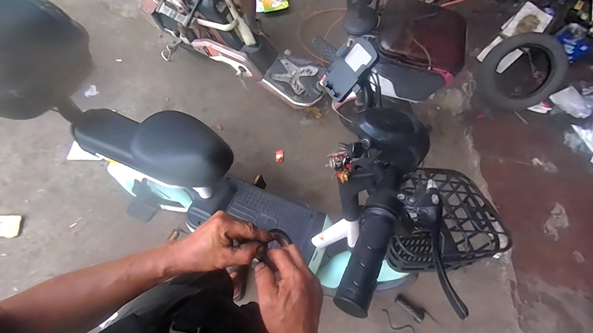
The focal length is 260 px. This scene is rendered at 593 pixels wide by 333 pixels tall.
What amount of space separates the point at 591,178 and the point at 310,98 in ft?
4.967

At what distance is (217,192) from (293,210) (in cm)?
33.1

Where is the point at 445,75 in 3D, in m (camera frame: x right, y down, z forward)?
(0.480, -0.291, 0.847)

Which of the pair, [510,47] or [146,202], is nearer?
[146,202]

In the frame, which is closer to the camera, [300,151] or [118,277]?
[118,277]

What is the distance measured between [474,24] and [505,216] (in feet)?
3.748

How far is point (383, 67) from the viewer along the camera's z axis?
0.874 metres

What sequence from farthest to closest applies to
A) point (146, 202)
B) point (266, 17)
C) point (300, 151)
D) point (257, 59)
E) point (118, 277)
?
point (266, 17) > point (300, 151) > point (257, 59) > point (146, 202) > point (118, 277)

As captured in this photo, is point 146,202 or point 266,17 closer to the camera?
point 146,202

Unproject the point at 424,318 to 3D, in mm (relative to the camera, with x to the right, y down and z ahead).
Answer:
(569, 678, 1171)

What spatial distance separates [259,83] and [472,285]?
1418 millimetres

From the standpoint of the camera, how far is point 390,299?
120.7 centimetres

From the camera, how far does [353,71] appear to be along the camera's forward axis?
1.703 feet

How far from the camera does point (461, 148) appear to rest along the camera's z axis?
1412mm

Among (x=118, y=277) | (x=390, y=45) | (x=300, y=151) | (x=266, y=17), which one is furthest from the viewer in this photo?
(x=266, y=17)

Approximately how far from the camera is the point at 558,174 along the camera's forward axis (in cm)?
135.1

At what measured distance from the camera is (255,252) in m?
0.360

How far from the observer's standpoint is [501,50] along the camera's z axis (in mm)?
1325

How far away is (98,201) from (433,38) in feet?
5.384

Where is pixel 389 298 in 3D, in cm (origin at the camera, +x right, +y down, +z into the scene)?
(42.7, 60.7, 120.9)

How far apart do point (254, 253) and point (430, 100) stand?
1.576m

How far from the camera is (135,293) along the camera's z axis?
1.137 feet

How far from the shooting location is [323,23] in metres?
1.509
